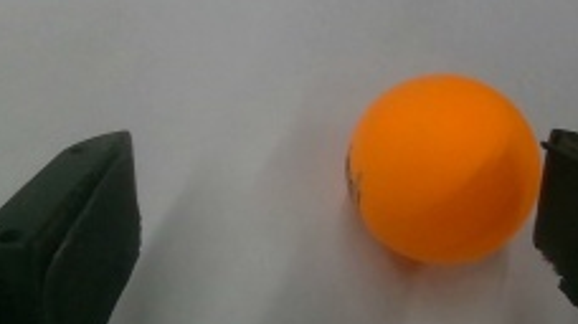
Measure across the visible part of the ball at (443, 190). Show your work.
Physical size: about 3.9 cm
Opposite edges: (443, 74), (443, 264)
Size in pixels = 264 - 74 = 190 px
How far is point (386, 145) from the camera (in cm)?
10.6
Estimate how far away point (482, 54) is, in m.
0.176
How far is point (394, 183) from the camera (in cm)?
10.5
